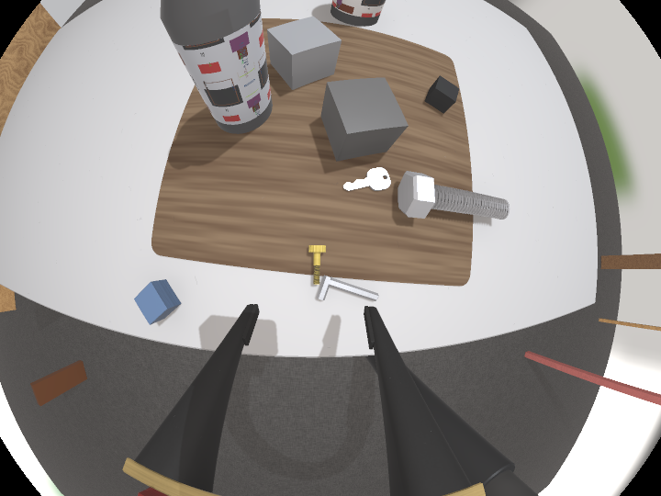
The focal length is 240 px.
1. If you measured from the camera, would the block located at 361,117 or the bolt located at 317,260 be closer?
the block
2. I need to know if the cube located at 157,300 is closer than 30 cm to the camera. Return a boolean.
true
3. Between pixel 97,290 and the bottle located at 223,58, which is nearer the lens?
the bottle located at 223,58
